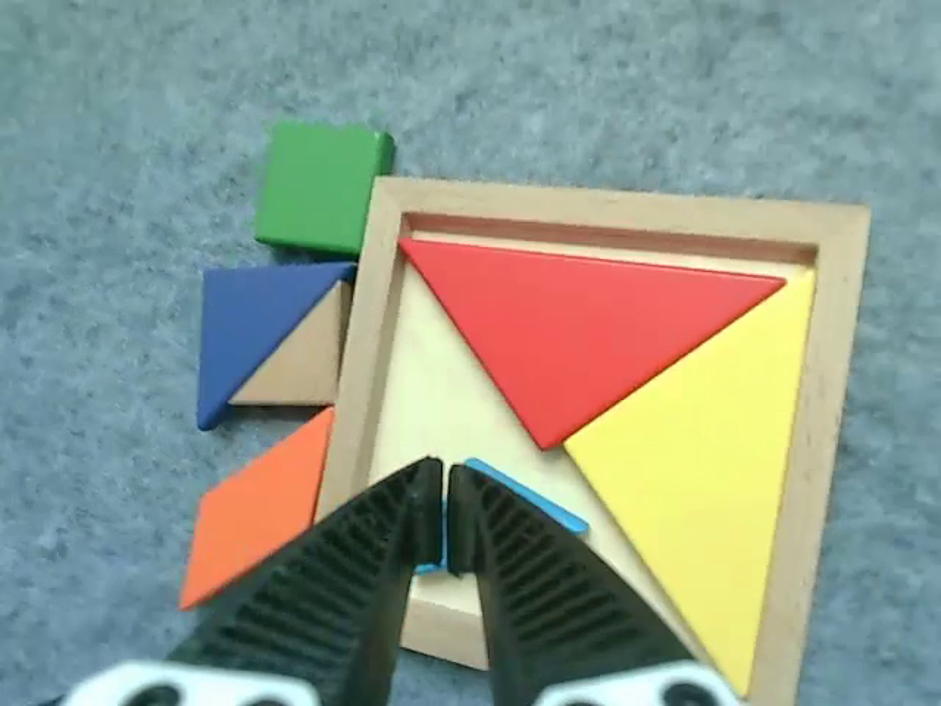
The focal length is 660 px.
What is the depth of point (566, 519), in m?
0.158
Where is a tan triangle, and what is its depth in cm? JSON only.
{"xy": [294, 368], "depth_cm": 18.1}
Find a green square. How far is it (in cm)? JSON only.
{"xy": [325, 187], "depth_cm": 18.1}
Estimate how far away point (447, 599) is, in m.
0.167
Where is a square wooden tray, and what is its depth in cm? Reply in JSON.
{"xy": [841, 368], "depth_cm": 14.2}
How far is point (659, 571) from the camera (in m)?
0.149
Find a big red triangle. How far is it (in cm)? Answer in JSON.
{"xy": [572, 325], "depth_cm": 15.8}
